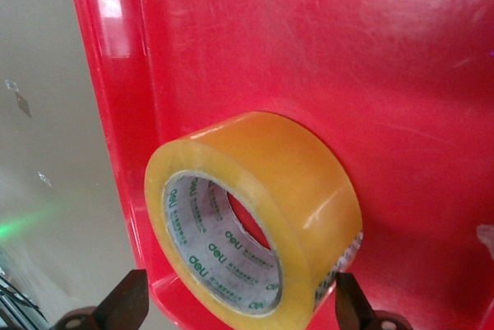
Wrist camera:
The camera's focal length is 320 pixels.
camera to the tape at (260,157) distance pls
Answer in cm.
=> Approximately 13.0 cm
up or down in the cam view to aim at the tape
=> Up
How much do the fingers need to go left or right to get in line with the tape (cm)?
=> 0.8 cm right
